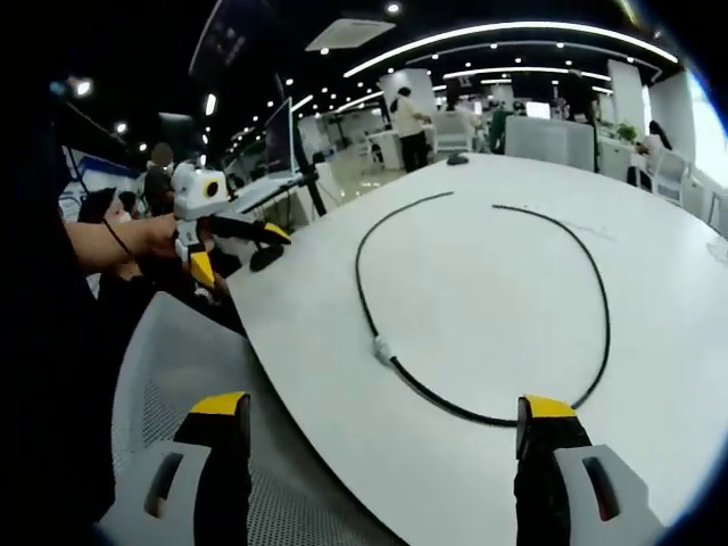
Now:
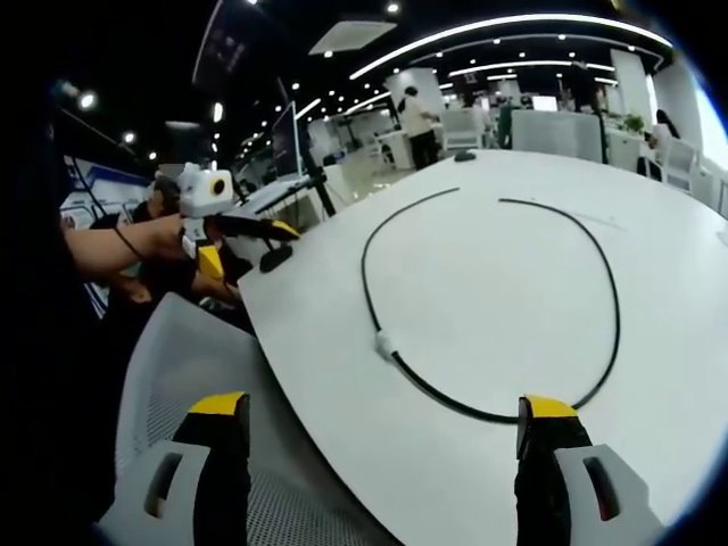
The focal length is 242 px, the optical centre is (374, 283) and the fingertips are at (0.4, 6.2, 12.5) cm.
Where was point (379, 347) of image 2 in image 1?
[377, 352]
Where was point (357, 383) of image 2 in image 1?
[355, 388]
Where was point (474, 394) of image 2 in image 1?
[470, 398]
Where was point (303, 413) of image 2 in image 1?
[298, 414]
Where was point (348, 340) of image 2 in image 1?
[343, 343]
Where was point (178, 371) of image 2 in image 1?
[170, 371]
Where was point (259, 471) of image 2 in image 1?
[258, 472]
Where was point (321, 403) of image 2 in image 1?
[318, 407]
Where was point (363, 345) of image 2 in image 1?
[359, 349]
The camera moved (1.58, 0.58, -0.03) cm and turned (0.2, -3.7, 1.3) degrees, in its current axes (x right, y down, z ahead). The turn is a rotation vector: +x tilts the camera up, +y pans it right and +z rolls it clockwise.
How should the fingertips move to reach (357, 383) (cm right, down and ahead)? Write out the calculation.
Same point in image 1: (355, 388)
Lens distortion: small
Without the rotation = (355, 388) rotated by (-0.2, 3.7, -1.3) degrees = (373, 389)
Parallax in x = 373 - 357 = 16 px
Pixels from centre = 373 - 374 = -1 px
Depth = (focal length * move right - pixels from centre * move ahead) / parallax = (242 * 1.58 - (-1) * (-0.03)) / 16 = (382.36 - 0.03) / 16 = 382.33 / 16 = 23.9 cm
Right of the camera: about -1.8 cm
Down from the camera: about 10.6 cm
From the fingertips = (right, down, depth) - fingertips = (-1.8, 10.6, 23.9) - (0.4, 6.2, 12.5) = (-2.2, 4.4, 11.4) cm
Between the fingers? no
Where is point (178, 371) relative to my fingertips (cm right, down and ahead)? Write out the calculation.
Same point in image 1: (170, 371)
Lens distortion: significant, but it mostly cancels in the depth
Without the rotation = (170, 371) rotated by (-0.2, 3.7, -1.3) degrees = (197, 372)
Parallax in x = 197 - 178 = 19 px
Pixels from centre = 197 - 374 = -177 px
Depth = (focal length * move right - pixels from centre * move ahead) / parallax = (242 * 1.58 - (-177) * (-0.03)) / 19 = (382.36 - 5.31) / 19 = 377.05 / 19 = 19.8 cm
Right of the camera: about -23.0 cm
Down from the camera: about 10.3 cm
From the fingertips = (right, down, depth) - fingertips = (-23.0, 10.3, 19.8) - (0.4, 6.2, 12.5) = (-23.4, 4.1, 7.3) cm
Between the fingers? no
